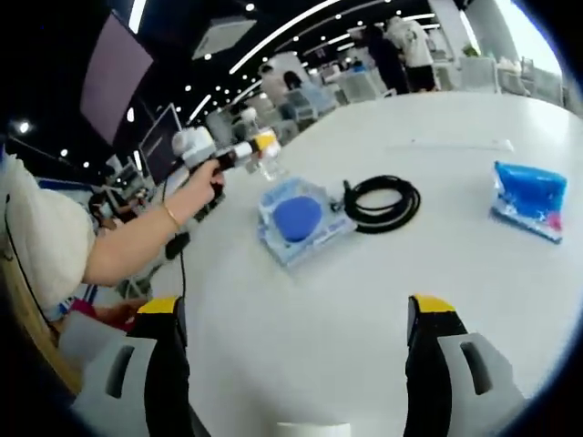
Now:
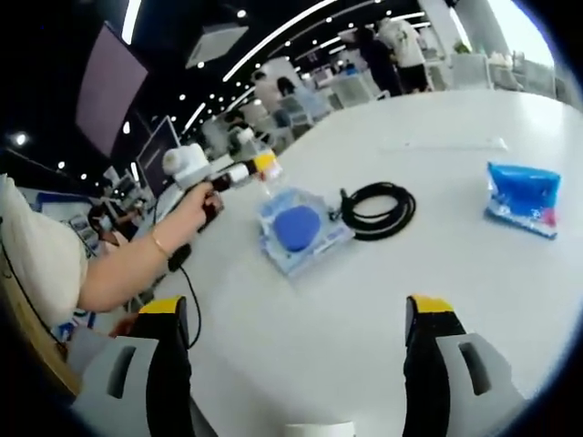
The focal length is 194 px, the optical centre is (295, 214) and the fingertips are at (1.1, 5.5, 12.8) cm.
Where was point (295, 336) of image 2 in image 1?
[292, 329]
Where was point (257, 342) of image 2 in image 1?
[252, 333]
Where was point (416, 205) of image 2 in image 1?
[420, 199]
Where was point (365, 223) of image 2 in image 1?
[368, 216]
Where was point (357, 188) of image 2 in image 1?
[361, 180]
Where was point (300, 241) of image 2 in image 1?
[300, 231]
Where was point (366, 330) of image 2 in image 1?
[366, 326]
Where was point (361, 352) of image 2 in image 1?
[360, 349]
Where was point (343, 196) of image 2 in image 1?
[346, 187]
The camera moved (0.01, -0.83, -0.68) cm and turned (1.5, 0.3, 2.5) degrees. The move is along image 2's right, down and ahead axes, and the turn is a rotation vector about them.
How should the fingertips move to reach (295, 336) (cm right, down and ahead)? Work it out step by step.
Match in image 1: (292, 329)
Lens distortion: too large to triangulate
Depth ≈ 18.0 cm
Right of the camera ≈ 0.0 cm
Down from the camera ≈ 13.2 cm
From the fingertips = (right, down, depth) − fingertips = (0.0, 13.2, 18.0) − (1.1, 5.5, 12.8) = (-1.1, 7.7, 5.2) cm
If I closed now, would that point be between the fingertips? no
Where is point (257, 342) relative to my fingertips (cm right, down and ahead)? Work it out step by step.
Match in image 1: (252, 333)
Lens distortion: too large to triangulate
Depth ≈ 19.2 cm
Right of the camera ≈ -4.5 cm
Down from the camera ≈ 15.4 cm
From the fingertips = (right, down, depth) − fingertips = (-4.5, 15.4, 19.2) − (1.1, 5.5, 12.8) = (-5.6, 9.9, 6.4) cm
If I closed now, would that point be between the fingertips? no
